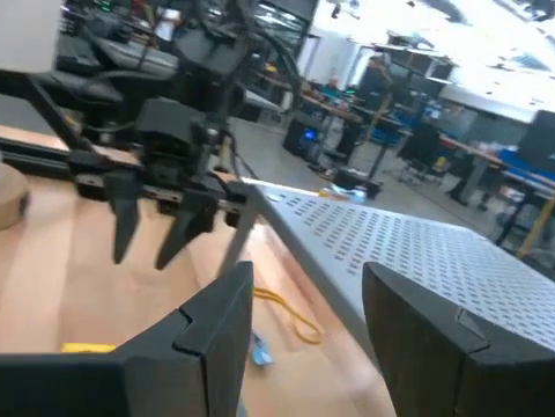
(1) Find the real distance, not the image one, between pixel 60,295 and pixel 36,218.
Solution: About 5.6 inches.
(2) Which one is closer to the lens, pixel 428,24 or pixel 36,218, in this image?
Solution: Pixel 36,218 is closer to the camera.
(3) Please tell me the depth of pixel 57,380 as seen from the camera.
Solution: It's about 1.4 inches away.
